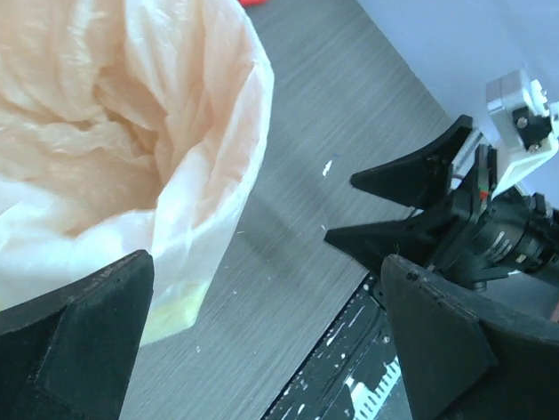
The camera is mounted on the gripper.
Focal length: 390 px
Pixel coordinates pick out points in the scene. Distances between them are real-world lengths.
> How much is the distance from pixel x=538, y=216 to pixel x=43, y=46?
402 millimeters.
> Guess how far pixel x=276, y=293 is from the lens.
504 millimeters.
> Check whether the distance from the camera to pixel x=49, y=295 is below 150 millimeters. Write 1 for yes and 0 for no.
1
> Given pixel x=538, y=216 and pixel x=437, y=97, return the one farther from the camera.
Pixel x=437, y=97.
